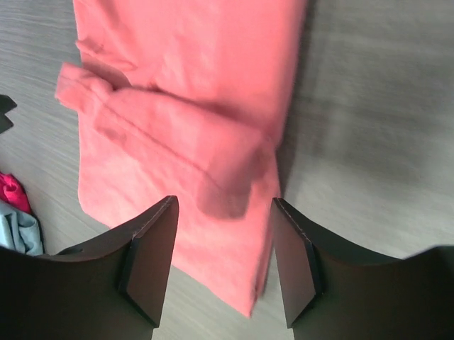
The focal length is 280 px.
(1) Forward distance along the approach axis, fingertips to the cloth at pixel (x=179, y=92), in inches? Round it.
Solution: 3 in.
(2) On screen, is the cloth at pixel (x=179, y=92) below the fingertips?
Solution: No.
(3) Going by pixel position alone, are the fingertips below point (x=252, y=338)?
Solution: No.
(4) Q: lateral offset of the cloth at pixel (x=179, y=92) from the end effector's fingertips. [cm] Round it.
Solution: Left 3 cm.
